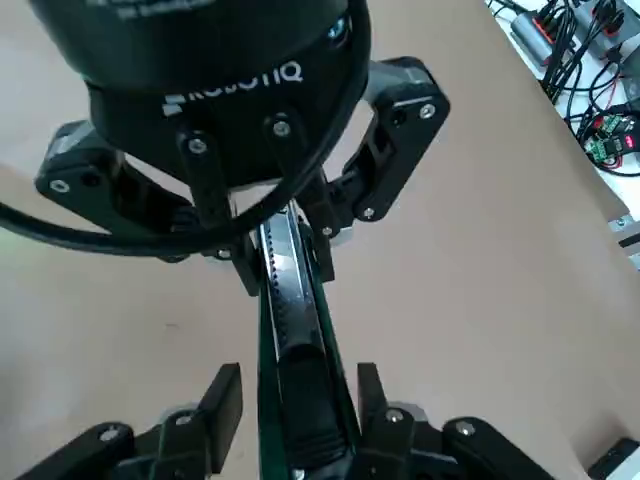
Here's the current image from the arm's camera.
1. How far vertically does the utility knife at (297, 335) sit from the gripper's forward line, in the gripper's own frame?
Up: 0.9 inches.
